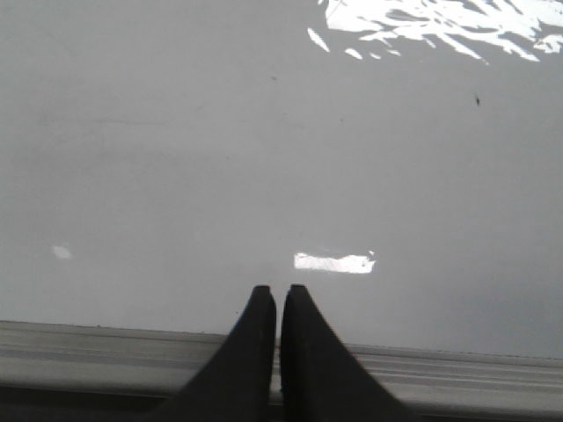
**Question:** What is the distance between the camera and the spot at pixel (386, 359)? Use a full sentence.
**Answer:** From the lens, the spot at pixel (386, 359) is about 0.160 m away.

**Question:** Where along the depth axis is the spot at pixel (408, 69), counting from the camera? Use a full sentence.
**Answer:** The z-distance from the camera to the spot at pixel (408, 69) is 0.172 m.

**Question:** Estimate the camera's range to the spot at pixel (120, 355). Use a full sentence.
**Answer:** Looking through the camera, the spot at pixel (120, 355) is about 0.153 m away.

